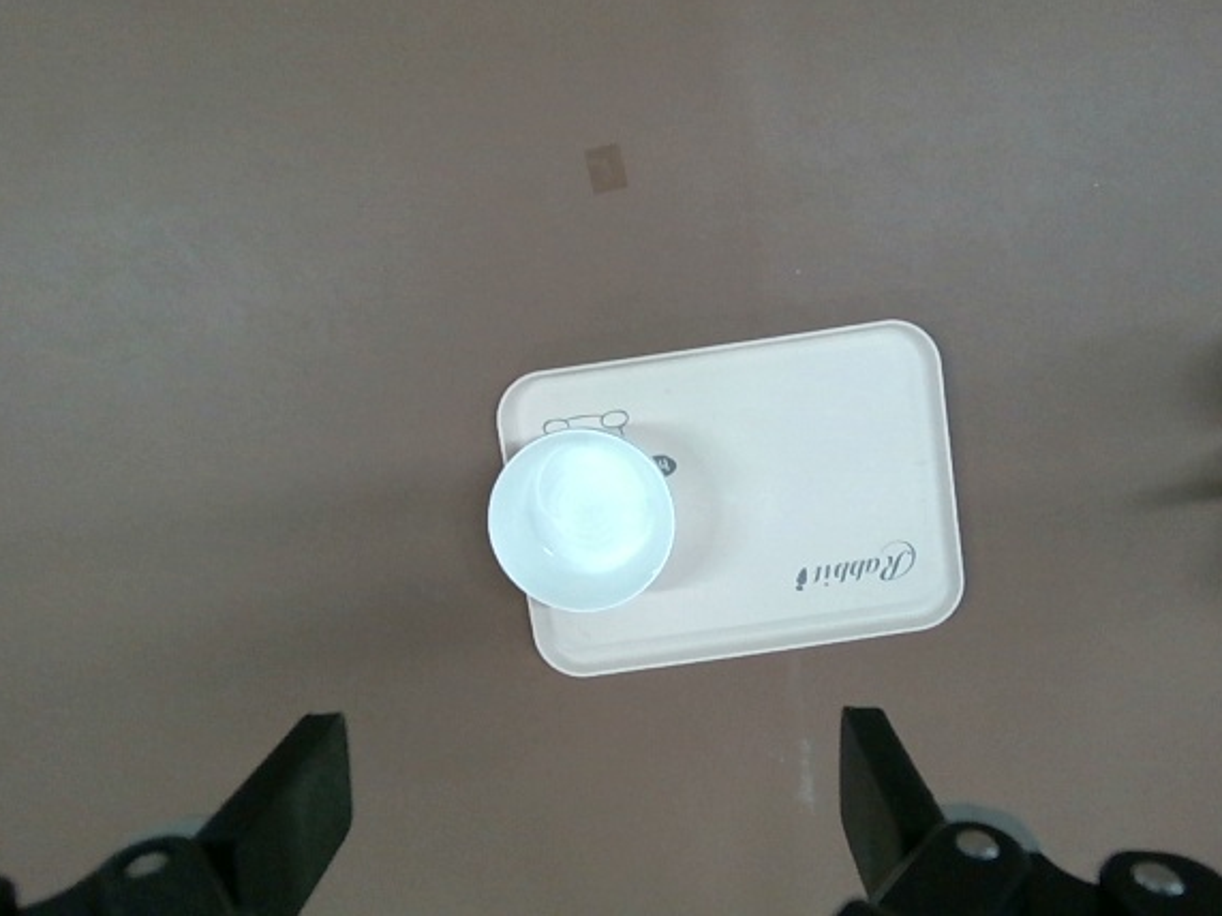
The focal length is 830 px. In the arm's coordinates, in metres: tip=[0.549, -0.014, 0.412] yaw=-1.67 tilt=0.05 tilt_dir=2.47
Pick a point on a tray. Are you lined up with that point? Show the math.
Tray: at (814, 467)
Going straight down, the gripper lands at: (653, 422)
Offset right in the picture ~ 0.112 m
Offset up in the picture ~ -0.033 m
Picture right, in the arm's axes = (cos(yaw), sin(yaw)) = (cos(-1.67), sin(-1.67)) = (-0.099, -0.995)
Picture up, in the arm's axes = (-sin(yaw), cos(yaw)) = (0.995, -0.099)
Move = offset right * picture right + offset up * picture up = 0.112 * (-0.099, -0.995) + (-0.033) * (0.995, -0.099) = (-0.044, -0.108) m
Target = tip + move = (0.549, -0.014) + (-0.044, -0.108) = (0.505, -0.122) m
Distance to move = sqrt((-0.044)**2 + (-0.108)**2) = 0.117 m
Lined up (within 0.02 m)? 0.117 >= 0.02, so no
